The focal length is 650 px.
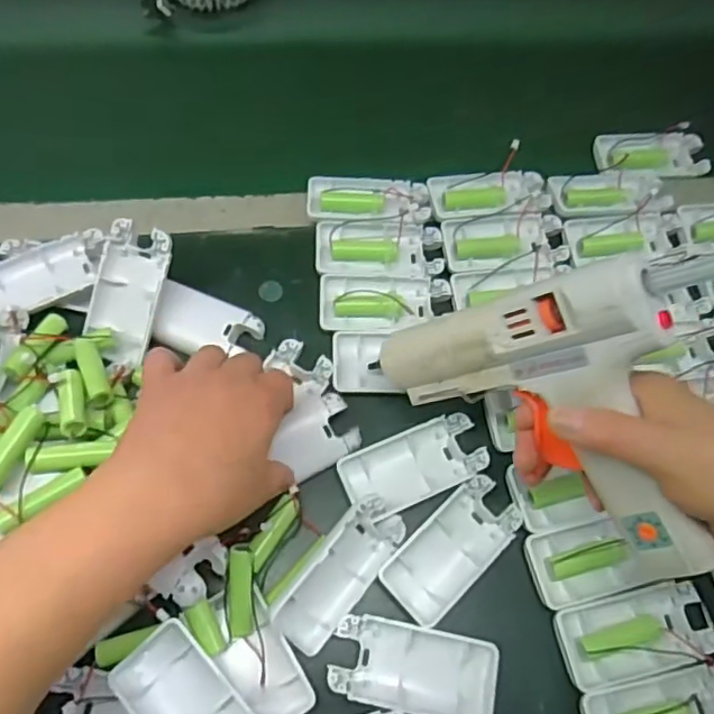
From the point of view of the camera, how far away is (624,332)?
30.8cm

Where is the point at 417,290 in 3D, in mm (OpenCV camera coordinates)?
(45, -50, 485)

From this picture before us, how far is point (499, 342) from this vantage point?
0.354 meters

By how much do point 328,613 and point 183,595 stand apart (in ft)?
0.293

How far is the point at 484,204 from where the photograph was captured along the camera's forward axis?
51.4cm

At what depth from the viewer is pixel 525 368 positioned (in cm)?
35.3

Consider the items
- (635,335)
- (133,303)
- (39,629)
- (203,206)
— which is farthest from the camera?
(203,206)

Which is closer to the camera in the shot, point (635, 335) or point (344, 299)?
point (635, 335)

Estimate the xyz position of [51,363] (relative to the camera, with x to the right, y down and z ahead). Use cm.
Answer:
(-19.5, 0.4, 41.7)

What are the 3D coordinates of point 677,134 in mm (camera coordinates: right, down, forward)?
(286, -199, 579)

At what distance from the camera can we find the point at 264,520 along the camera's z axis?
1.329ft

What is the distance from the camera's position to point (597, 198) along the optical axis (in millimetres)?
528

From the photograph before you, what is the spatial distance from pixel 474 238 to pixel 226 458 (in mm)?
280

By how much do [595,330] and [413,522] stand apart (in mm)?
175

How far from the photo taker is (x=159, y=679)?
0.355 meters

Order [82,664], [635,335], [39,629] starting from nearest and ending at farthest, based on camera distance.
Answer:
[39,629] < [635,335] < [82,664]

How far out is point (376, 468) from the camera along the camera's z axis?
0.436 metres

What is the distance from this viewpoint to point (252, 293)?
48.0 cm

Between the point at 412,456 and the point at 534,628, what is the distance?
0.128 metres

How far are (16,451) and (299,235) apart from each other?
0.241m

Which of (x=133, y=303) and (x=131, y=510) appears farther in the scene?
(x=133, y=303)

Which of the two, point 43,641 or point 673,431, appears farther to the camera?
point 673,431

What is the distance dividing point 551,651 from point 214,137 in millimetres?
536
